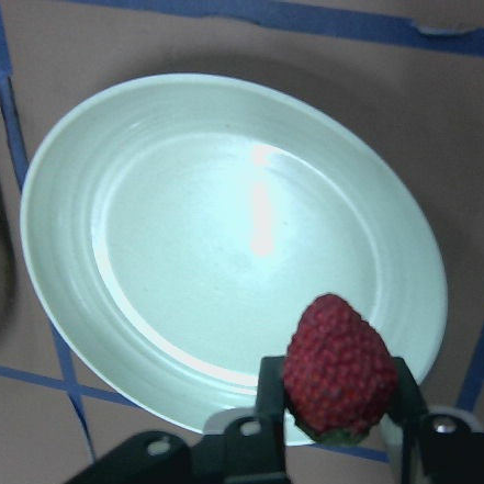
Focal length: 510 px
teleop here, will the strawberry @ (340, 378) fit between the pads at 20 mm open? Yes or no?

No.

